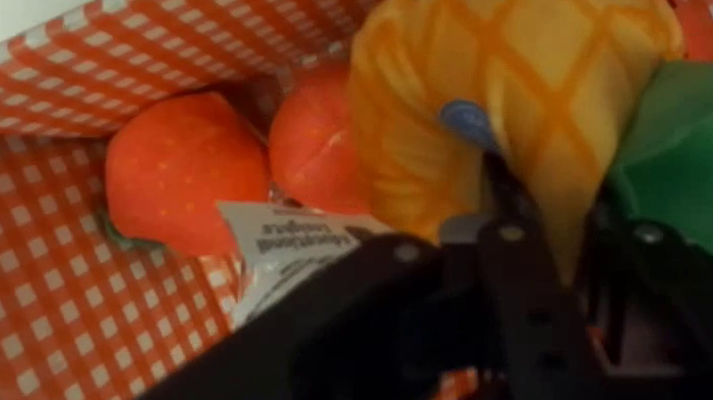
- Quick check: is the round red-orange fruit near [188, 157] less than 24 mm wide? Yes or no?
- no
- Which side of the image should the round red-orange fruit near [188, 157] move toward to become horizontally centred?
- right
